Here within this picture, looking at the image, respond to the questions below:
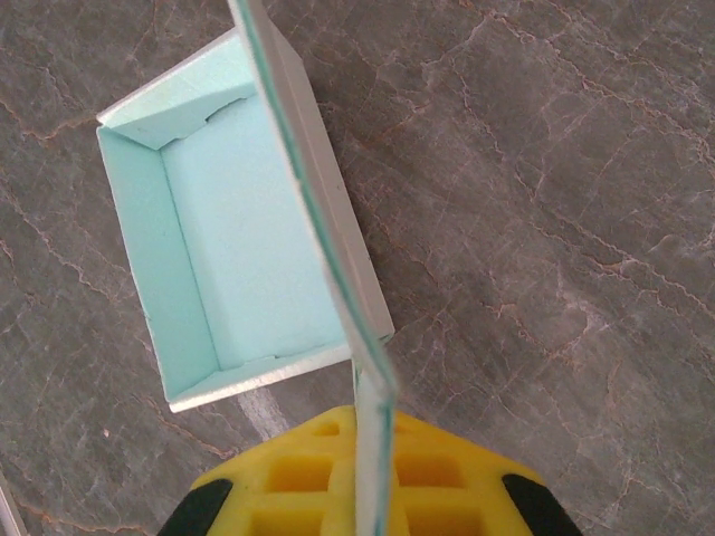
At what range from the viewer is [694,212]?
0.642 ft

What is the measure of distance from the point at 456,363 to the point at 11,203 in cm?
29.2

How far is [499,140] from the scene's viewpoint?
216 millimetres

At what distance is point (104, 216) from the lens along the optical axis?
26.2 cm

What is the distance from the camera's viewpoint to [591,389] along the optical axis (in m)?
0.20

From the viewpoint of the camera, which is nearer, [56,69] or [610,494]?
[610,494]

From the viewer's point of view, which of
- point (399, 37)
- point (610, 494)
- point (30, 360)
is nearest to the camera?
point (610, 494)

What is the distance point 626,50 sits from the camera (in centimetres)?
20.7

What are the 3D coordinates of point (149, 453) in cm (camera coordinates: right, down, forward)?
(-12.0, 10.7, 24.4)

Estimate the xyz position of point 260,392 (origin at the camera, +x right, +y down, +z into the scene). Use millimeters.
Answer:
(-54, 69, 233)

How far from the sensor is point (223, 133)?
0.24 meters

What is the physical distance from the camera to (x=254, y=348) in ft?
0.76

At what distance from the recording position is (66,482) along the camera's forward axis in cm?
25.4

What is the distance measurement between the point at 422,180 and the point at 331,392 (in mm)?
119

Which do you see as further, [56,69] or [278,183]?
[56,69]

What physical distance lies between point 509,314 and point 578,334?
0.03m

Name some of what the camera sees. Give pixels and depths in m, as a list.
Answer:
- box [245,247]: 0.236 m

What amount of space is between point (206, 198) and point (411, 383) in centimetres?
14.9
